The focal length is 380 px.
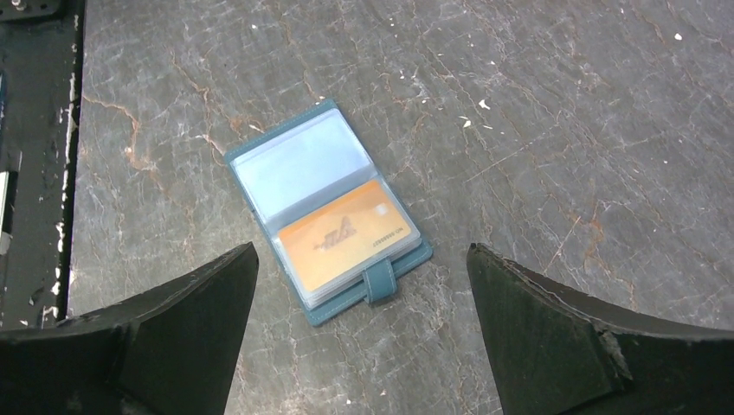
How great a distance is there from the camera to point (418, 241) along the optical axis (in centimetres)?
27.4

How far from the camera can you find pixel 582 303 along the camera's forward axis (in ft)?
0.283

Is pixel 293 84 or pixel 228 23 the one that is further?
pixel 228 23

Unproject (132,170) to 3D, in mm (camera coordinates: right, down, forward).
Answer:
(-192, -32, 307)

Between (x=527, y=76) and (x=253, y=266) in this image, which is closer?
(x=253, y=266)

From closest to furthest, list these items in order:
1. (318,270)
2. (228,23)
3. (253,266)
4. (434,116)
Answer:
(253,266)
(318,270)
(434,116)
(228,23)

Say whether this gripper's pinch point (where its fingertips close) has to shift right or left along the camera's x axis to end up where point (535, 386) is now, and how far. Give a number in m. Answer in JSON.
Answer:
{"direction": "right", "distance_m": 0.043}

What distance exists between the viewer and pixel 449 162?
307 mm

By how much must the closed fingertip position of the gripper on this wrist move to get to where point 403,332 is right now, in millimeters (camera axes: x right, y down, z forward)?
(29, 71, 116)

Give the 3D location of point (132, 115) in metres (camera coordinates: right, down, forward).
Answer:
(-0.203, -0.082, 0.325)

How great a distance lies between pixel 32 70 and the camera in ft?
1.111

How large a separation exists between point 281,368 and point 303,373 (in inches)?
0.61

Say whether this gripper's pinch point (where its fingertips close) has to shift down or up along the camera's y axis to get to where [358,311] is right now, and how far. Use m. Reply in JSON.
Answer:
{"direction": "down", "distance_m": 0.058}

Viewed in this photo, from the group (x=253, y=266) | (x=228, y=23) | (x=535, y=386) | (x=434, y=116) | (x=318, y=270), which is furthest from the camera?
(x=228, y=23)

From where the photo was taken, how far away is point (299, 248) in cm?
27.0

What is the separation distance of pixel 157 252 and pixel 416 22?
0.304 m

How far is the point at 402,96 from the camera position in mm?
328

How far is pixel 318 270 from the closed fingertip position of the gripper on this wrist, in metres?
0.118

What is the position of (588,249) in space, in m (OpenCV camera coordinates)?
(0.170, 0.031, 0.283)

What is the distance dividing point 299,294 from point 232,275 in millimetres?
142

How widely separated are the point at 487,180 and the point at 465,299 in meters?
0.098

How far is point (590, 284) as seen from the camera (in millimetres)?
275

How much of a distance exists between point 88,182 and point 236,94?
0.462 feet

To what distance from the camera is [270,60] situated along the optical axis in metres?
0.342

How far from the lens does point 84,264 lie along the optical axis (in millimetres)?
283

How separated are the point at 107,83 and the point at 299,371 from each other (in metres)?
0.304

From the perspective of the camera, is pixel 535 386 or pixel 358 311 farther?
pixel 358 311
